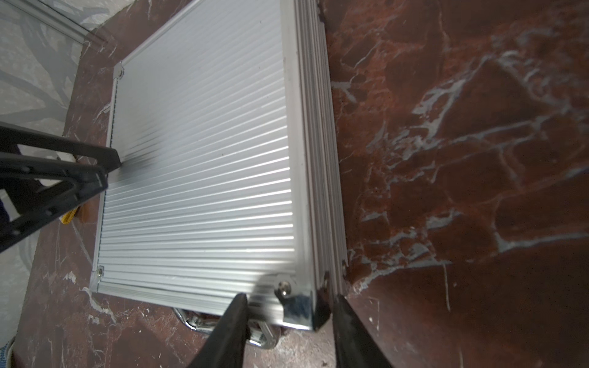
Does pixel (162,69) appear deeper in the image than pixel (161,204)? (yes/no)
yes
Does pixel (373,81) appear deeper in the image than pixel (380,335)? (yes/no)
yes
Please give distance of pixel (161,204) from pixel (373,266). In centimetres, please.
14.7 cm
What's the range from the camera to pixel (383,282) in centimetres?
12.8 cm
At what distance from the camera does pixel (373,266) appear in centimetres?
13.2 cm
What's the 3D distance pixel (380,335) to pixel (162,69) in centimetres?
23.9 cm
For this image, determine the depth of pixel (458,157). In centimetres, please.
11.9 cm
